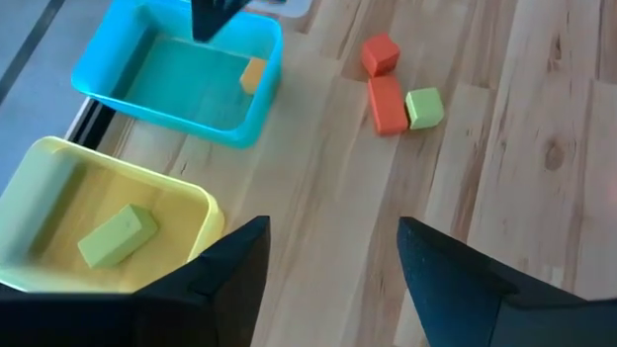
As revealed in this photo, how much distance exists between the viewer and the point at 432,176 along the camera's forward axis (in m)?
0.32

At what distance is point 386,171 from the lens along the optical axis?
322mm

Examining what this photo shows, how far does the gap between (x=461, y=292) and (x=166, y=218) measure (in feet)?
1.04

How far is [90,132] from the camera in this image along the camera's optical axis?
0.35 meters

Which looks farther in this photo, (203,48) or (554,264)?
(203,48)

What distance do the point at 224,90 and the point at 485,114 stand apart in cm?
28.7

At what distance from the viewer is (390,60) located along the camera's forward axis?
0.34 metres

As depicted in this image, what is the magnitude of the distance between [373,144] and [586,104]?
0.750 feet

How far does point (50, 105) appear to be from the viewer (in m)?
1.39

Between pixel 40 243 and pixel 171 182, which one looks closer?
pixel 171 182

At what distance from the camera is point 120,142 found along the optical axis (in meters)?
0.36

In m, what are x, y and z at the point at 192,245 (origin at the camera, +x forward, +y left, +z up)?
(0.320, 0.116, -0.072)

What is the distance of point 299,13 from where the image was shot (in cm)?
38.7

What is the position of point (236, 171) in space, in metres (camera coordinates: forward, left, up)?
(0.339, 0.076, 0.002)

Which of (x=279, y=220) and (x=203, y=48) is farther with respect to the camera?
(x=203, y=48)

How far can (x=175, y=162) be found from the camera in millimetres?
348

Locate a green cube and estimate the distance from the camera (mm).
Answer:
[425,108], 313 mm

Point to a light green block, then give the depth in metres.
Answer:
(117, 234), 0.298 metres

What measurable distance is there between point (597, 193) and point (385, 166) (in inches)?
7.96
